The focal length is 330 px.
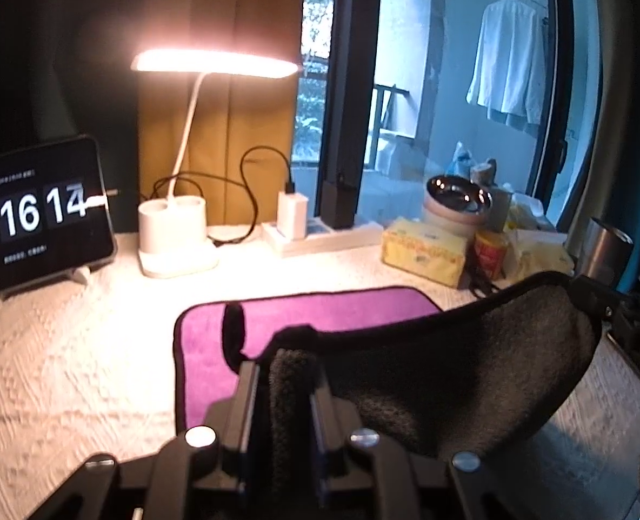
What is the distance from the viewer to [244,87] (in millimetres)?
402

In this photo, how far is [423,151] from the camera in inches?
90.57

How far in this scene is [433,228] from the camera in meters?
0.488

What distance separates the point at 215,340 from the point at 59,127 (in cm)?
35.3

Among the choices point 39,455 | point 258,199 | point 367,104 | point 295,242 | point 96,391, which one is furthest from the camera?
point 367,104

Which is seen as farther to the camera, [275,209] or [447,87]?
[447,87]

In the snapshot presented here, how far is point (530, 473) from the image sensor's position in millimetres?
189

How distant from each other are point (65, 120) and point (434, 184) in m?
0.575

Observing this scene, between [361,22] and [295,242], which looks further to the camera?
[361,22]

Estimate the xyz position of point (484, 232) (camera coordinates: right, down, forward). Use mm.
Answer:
(265, -49, 486)

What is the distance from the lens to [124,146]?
0.395 meters

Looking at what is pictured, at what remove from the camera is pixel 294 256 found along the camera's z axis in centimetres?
46.5

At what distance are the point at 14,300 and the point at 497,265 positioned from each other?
0.671 metres

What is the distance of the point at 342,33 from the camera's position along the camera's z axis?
0.530m

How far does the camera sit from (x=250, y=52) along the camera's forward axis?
1.220 feet

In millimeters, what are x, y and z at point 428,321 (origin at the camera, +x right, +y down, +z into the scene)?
(58, 31, 166)

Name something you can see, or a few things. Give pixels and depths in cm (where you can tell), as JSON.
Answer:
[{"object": "table", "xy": [27, 375], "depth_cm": 19.4}, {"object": "towel", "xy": [471, 375]}]

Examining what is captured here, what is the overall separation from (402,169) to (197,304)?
2.177 meters
